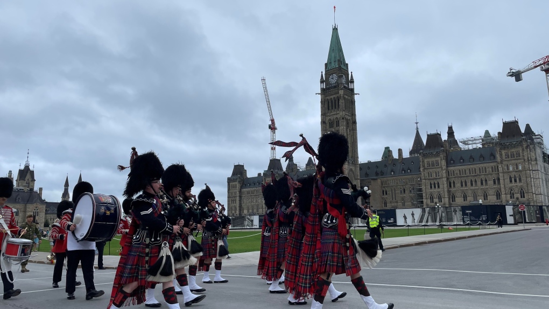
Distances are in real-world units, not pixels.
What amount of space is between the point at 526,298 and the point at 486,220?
5153cm

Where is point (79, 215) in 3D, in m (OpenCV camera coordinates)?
(-3.74, 1.16, 7.45)

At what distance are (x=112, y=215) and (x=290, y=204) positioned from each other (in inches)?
150

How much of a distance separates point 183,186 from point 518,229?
40.5 metres

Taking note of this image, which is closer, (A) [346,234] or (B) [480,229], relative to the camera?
(A) [346,234]

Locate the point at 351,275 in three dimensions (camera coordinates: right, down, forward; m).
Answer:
(1.13, 1.78, 5.72)

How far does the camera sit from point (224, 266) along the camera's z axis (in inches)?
553

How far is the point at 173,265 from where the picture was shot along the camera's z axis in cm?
604

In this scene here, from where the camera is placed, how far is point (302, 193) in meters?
7.29

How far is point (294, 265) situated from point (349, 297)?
4.23 ft

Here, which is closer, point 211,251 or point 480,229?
point 211,251

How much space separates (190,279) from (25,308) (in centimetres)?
313

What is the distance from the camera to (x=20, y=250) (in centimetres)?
820

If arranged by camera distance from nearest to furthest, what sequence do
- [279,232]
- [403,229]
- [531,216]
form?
[279,232] < [403,229] < [531,216]

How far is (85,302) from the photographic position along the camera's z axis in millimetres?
7621

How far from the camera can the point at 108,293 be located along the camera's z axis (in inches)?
342

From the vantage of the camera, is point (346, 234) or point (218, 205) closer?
point (346, 234)

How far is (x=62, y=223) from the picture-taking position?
823 cm

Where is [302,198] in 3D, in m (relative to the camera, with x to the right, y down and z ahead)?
(0.53, 0.84, 7.29)

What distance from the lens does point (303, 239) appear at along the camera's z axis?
7.16 meters

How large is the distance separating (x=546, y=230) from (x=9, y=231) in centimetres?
4099

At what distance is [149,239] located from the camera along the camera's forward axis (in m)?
6.04

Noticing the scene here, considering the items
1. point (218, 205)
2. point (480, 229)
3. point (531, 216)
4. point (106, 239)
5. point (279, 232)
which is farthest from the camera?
point (531, 216)
